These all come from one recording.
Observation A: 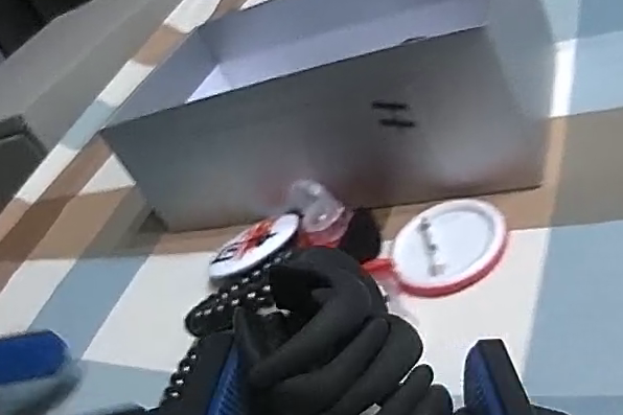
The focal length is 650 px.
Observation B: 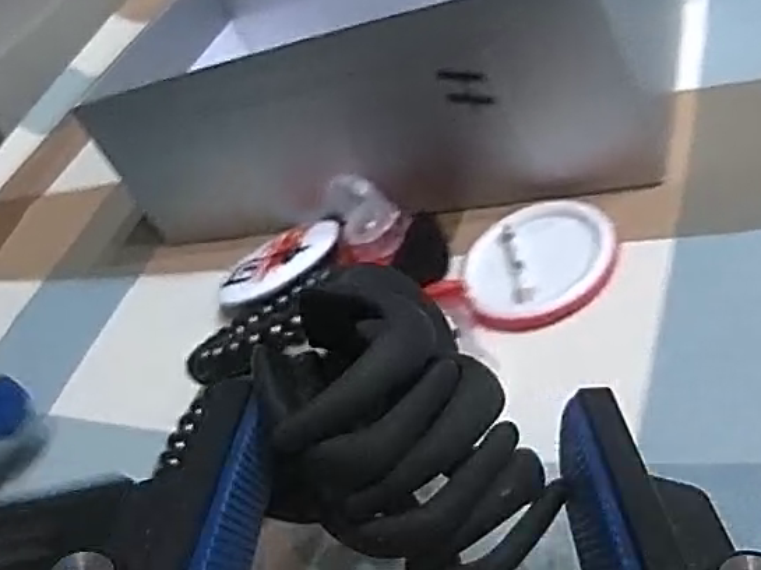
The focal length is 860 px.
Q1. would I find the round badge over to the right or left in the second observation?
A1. right

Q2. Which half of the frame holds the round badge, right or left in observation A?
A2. right

